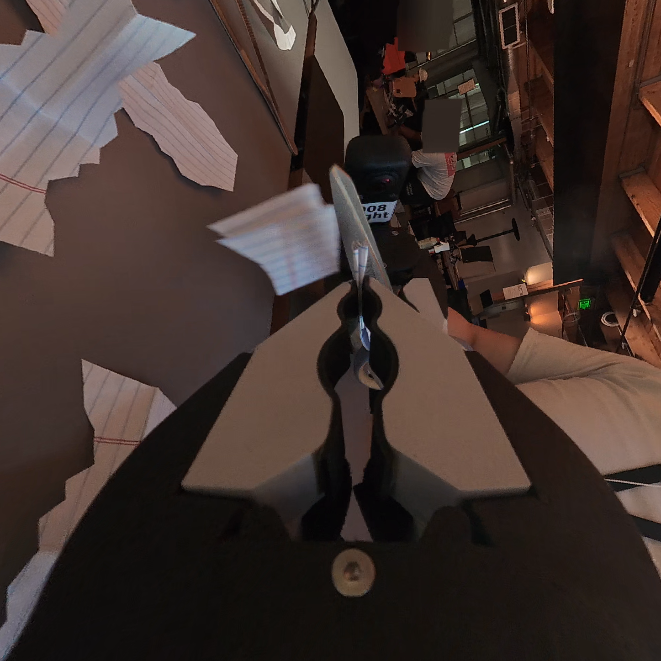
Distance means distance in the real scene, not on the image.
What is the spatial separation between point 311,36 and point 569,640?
26.84 inches

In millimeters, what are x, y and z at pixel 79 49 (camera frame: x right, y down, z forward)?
(-86, -99, 133)

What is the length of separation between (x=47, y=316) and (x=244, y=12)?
344 mm

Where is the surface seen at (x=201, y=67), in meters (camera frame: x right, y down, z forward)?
(-0.088, -0.185, 0.260)

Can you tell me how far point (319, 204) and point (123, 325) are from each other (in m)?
0.099

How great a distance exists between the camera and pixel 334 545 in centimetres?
5.4

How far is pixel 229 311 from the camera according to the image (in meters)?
0.229

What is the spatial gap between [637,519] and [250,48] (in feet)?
1.801

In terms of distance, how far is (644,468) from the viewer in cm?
33.6

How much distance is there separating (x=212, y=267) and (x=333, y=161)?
329 mm

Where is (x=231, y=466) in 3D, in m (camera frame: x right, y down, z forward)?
(-0.018, 0.025, 0.071)

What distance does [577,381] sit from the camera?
0.427 m

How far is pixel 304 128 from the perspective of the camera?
0.417 metres

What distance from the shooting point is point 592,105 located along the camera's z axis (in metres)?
3.817

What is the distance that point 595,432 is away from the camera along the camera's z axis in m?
0.371

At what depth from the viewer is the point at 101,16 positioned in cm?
12.5

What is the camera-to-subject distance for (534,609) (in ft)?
0.150
